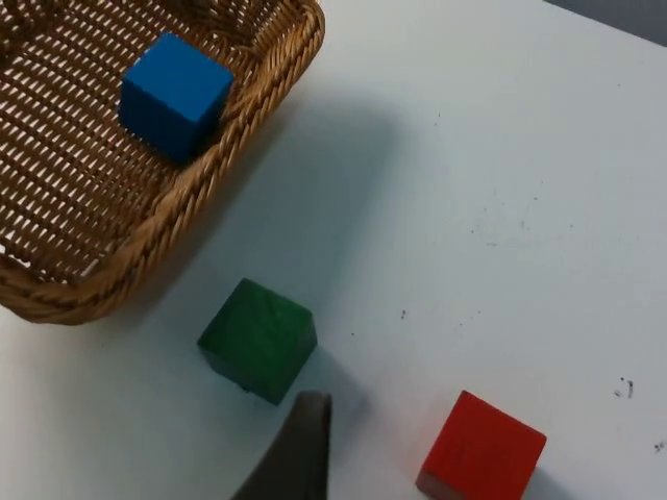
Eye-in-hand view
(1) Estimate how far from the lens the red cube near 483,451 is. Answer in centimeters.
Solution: ~32.8 centimetres
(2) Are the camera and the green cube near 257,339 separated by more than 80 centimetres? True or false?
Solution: False
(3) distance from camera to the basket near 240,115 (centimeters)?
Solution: ~41.0 centimetres
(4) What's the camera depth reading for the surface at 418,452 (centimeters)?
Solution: ~37.9 centimetres
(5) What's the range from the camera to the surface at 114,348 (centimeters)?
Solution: ~41.5 centimetres
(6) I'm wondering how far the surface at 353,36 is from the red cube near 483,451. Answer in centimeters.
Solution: ~36.7 centimetres
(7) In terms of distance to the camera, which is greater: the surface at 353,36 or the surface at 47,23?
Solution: The surface at 353,36
